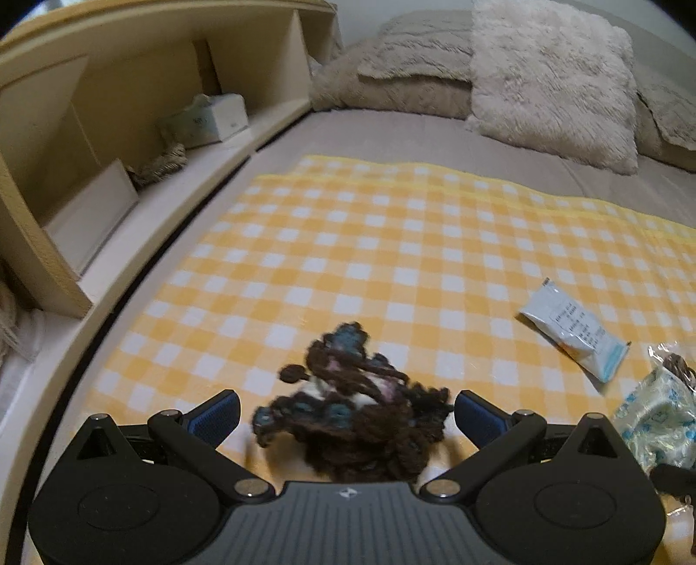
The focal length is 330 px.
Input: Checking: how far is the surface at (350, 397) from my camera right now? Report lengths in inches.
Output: Maybe 5.1 inches.
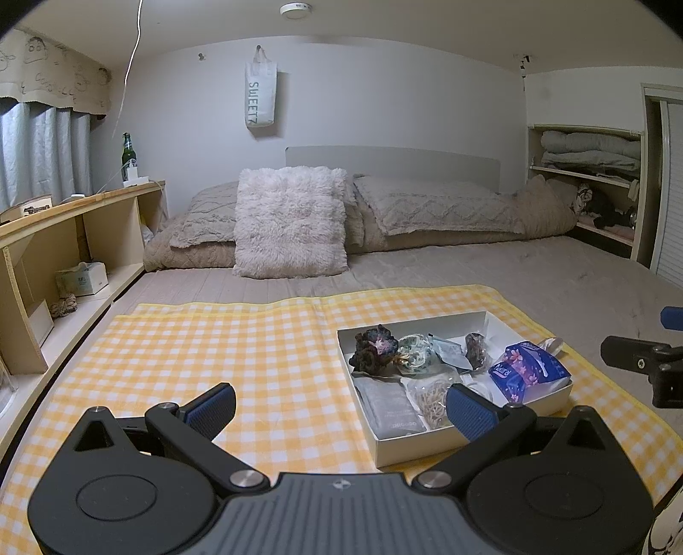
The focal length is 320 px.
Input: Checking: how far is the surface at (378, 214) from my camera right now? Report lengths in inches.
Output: Maybe 46.0 inches.
